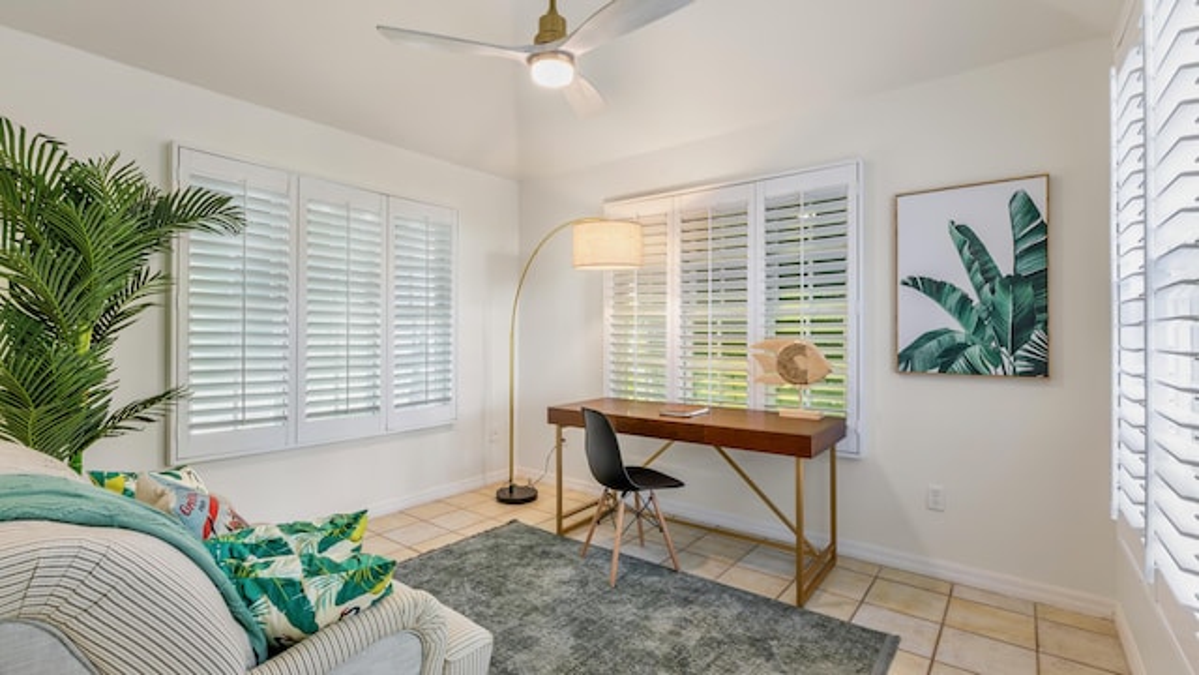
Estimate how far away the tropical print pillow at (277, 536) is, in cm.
132.7
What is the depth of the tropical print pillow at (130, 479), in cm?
161.8
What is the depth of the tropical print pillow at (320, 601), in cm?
114.7
